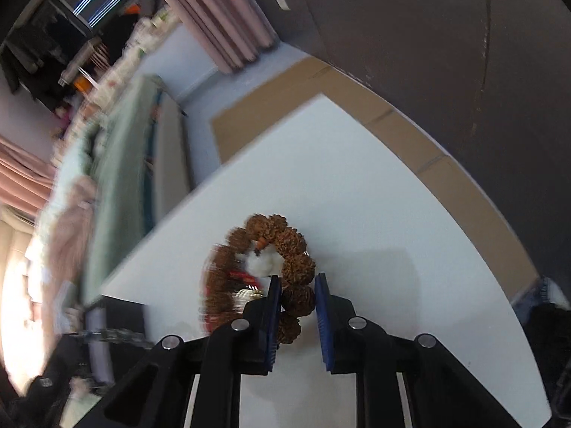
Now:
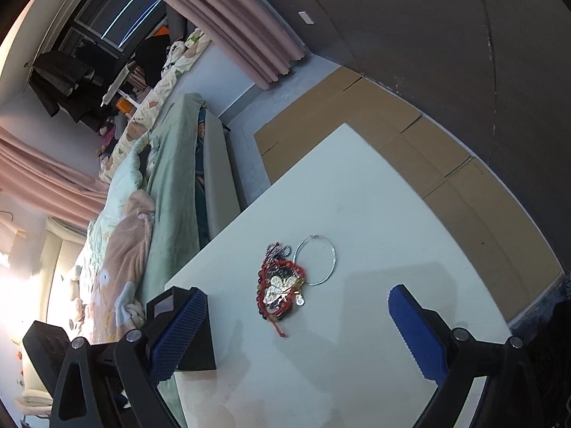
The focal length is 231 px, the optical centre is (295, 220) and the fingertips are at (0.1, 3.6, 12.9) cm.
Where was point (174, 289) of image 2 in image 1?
[105, 300]
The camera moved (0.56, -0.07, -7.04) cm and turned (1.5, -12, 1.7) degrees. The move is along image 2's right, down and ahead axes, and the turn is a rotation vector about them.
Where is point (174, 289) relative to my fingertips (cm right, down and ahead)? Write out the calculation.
Match in image 1: (105, 300)
Lens distortion: too large to triangulate
Depth: about 27.3 cm
Right of the camera: about -16.5 cm
Down from the camera: about 9.4 cm
Offset = (right, down, depth) - fingertips = (-16.5, 9.4, 27.3) - (0.1, 3.6, 12.9) = (-16.6, 5.8, 14.4) cm
Is that point where the fingertips would close? no
